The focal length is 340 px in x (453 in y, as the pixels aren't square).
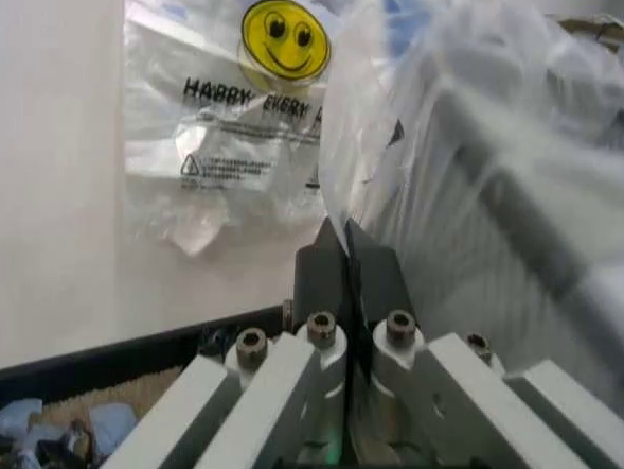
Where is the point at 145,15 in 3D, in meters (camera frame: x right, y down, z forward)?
(-0.155, -0.152, 0.317)

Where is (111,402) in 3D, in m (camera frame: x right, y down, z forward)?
(-0.260, 0.163, 0.441)

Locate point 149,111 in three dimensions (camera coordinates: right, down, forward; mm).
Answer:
(-159, -90, 335)

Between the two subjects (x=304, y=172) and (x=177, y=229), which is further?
(x=304, y=172)

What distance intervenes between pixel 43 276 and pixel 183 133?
193mm

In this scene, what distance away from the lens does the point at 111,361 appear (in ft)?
1.46

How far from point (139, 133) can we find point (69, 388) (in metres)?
0.27

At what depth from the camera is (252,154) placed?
0.40 m

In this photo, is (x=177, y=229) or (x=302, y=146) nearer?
(x=177, y=229)

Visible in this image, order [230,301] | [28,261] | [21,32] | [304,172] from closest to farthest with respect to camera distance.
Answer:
[21,32] → [28,261] → [304,172] → [230,301]

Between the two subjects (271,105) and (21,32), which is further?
(271,105)

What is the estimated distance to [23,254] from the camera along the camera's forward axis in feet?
1.14

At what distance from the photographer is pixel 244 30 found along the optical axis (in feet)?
1.17

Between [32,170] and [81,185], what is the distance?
41 millimetres

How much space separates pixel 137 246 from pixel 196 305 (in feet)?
0.39

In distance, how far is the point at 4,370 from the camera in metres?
0.37

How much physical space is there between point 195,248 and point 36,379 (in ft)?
0.72

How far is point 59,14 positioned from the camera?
29.9cm

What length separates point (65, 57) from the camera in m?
0.31

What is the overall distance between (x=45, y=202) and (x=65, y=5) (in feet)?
0.47

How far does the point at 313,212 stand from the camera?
1.584 ft

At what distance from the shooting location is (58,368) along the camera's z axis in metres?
0.41

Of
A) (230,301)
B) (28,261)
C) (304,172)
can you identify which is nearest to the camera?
(28,261)
